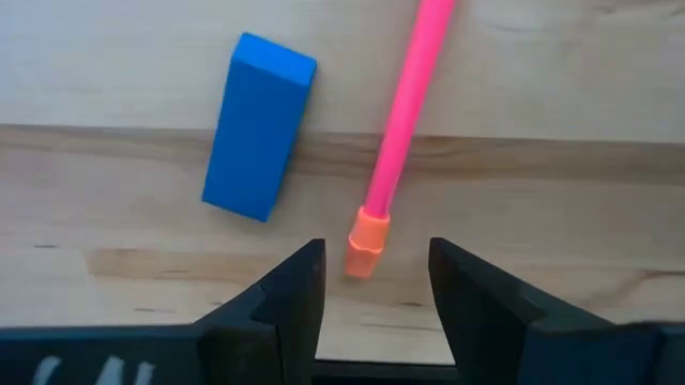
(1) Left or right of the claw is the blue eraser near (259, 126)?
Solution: left
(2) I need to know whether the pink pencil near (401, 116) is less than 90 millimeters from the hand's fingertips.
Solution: yes
